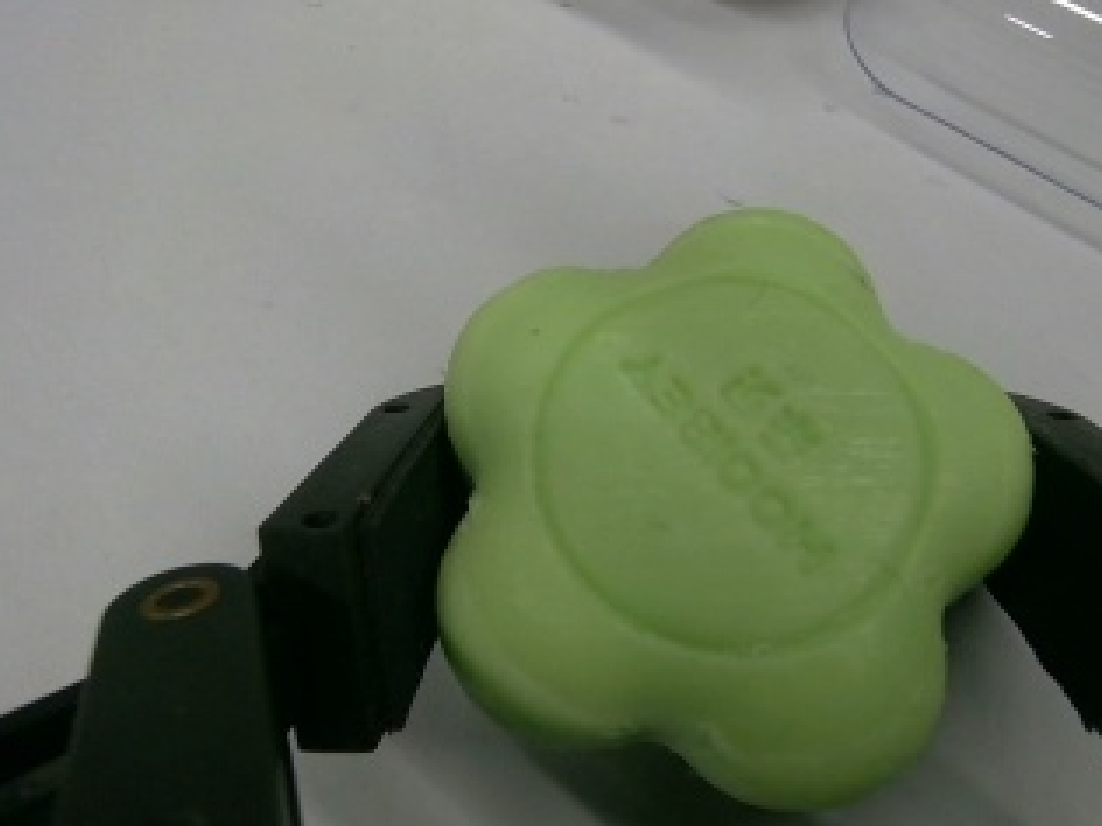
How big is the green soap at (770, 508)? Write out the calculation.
Actual size ≈ 5.0 cm
Edge pixels: (450, 412), (983, 572)
Size in the image = √((983 − 450)² + (572 − 412)²) = 556 px
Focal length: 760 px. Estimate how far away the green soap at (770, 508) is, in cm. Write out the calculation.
Depth = focal length × actual size / size in the image = 760 × 5.0 / 556 = 6.8 cm
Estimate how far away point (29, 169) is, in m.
0.127
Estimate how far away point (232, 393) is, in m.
0.113
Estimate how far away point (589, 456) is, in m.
0.065
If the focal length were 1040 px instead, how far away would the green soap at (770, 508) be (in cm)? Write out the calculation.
Depth = focal length × actual size / size in the image = 1040 × 5.0 / 556 = 9.4 cm
